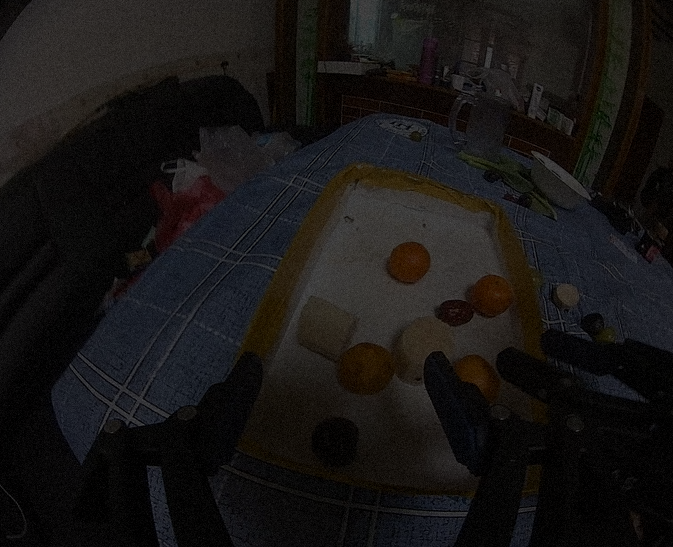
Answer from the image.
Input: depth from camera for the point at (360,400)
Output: 16.1 cm
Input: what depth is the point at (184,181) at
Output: 69.1 cm
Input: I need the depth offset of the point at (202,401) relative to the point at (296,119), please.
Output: -136.2 cm
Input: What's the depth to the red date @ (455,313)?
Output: 19.4 cm
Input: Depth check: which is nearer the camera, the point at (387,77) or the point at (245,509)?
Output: the point at (245,509)
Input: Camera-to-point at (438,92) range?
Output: 91.7 cm
